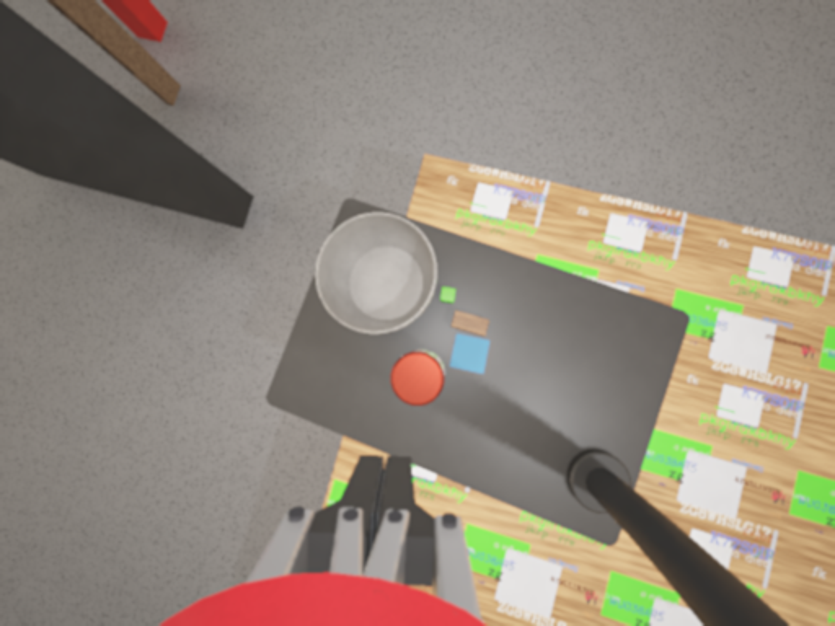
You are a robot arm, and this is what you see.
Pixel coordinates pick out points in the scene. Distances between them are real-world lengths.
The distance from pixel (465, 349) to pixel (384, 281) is 18.0 cm.
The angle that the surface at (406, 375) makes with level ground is 0 degrees.
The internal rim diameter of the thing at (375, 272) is 17.3 cm.
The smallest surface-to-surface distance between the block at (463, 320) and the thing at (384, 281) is 4.5 cm.
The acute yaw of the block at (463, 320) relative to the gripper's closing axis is 14 degrees.
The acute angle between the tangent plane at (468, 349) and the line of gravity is 90 degrees.
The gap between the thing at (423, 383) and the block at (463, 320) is 5.2 cm.
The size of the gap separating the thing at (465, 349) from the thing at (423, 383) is 1.0 cm.
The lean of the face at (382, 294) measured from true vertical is 90 degrees.
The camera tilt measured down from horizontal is 83 degrees.
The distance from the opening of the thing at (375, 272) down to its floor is 9.0 cm.
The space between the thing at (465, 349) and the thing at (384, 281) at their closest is 7.3 cm.
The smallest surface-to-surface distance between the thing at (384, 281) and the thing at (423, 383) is 3.7 cm.
